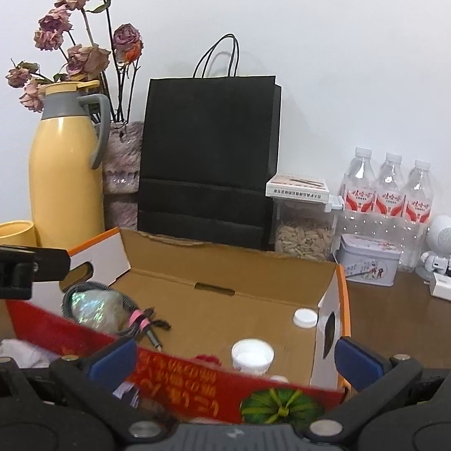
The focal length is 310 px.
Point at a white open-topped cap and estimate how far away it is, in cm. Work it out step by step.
Location: (253, 355)
Edges: (230, 352), (273, 360)
Span in the image = sqrt((273 - 230)**2 + (360 - 352)**2) = 44 px
Actual span ~ 4.2 cm
Distance = focal length * actual span / span in the image = 310 * 4.2 / 44 = 29.6 cm
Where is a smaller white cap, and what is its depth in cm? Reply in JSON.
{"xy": [305, 317], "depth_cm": 37.3}
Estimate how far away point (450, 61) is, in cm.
42.3
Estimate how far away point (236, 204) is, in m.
0.54
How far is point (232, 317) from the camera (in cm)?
38.1
